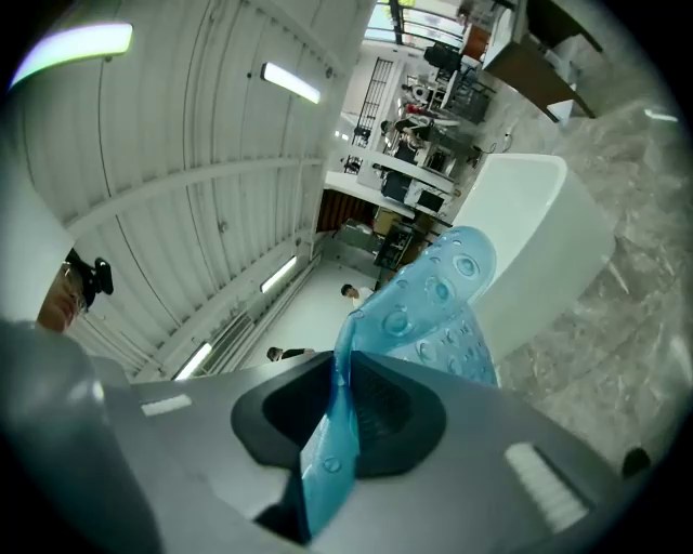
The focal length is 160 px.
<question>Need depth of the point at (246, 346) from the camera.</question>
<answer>2.76 meters</answer>
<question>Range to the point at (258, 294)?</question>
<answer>3.10 meters</answer>
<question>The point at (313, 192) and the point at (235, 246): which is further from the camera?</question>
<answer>The point at (313, 192)</answer>
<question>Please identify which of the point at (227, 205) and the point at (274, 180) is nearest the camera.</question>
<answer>The point at (227, 205)</answer>
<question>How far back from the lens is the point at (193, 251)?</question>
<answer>1.49 meters</answer>
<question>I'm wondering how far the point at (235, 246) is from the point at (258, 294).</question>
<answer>1.27 meters</answer>
